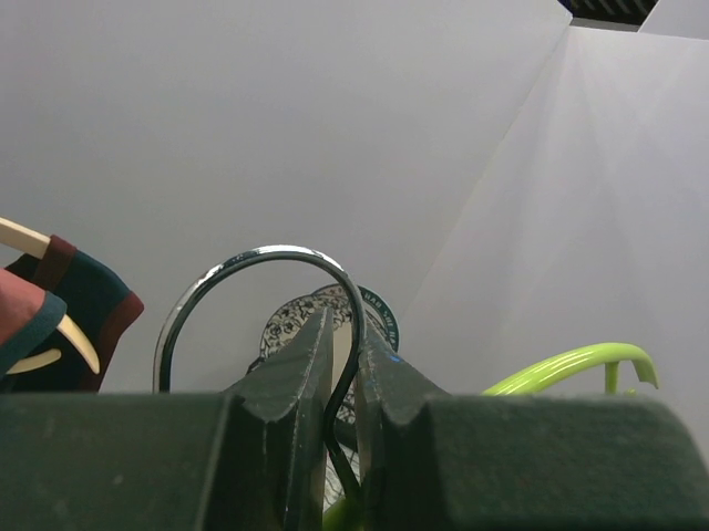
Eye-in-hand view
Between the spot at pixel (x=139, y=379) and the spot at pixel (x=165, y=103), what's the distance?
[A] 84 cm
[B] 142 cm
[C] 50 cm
[C] 50 cm
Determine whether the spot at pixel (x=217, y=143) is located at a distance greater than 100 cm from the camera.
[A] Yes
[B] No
[B] No
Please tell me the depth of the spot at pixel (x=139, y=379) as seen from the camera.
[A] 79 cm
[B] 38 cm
[A] 79 cm
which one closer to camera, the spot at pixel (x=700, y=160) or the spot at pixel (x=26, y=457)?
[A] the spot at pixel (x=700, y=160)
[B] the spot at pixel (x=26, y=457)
[B] the spot at pixel (x=26, y=457)
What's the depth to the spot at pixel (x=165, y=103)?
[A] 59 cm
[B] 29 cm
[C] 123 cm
[A] 59 cm
